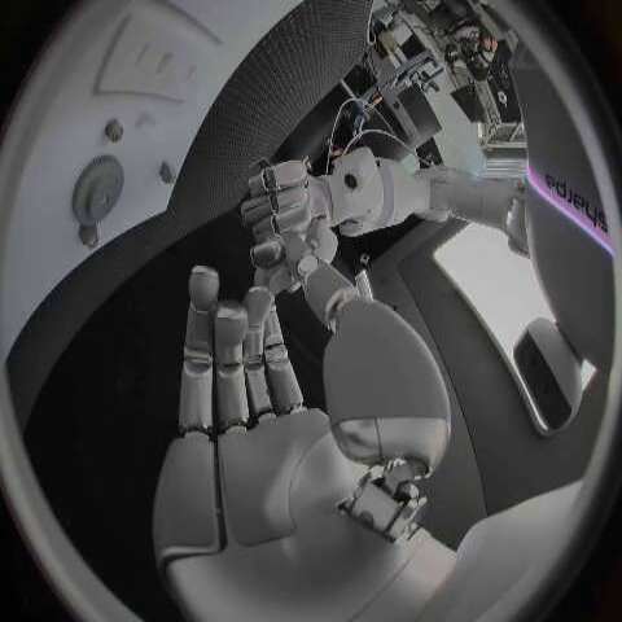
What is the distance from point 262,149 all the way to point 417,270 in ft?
6.788

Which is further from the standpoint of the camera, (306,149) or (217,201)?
(306,149)

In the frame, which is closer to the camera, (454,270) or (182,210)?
(182,210)

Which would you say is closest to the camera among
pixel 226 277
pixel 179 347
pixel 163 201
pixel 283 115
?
pixel 163 201

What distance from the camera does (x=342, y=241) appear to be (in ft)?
8.316

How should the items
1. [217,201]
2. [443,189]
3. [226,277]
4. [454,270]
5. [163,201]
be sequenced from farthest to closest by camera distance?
[454,270] → [226,277] → [217,201] → [443,189] → [163,201]

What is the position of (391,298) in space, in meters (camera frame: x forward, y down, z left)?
(2.029, -0.117, -1.077)

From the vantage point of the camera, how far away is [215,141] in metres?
0.227

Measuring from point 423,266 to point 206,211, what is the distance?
221.3 centimetres

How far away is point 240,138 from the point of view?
0.282 metres

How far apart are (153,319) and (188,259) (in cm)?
32.7

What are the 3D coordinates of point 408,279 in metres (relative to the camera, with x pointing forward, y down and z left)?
(1.923, -0.307, -1.268)

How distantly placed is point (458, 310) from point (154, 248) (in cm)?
202.5

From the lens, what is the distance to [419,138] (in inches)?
29.02

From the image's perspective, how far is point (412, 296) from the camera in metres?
1.783

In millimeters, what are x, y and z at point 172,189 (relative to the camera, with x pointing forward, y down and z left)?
(215, -161, 221)

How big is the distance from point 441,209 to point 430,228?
2.276 meters

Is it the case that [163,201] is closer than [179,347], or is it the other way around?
[163,201]

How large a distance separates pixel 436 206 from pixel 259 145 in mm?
455

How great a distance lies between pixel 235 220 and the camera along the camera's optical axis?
1158 millimetres

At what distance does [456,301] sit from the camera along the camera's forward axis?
132.2 centimetres

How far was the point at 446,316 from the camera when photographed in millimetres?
1361

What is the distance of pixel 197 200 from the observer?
0.321 meters
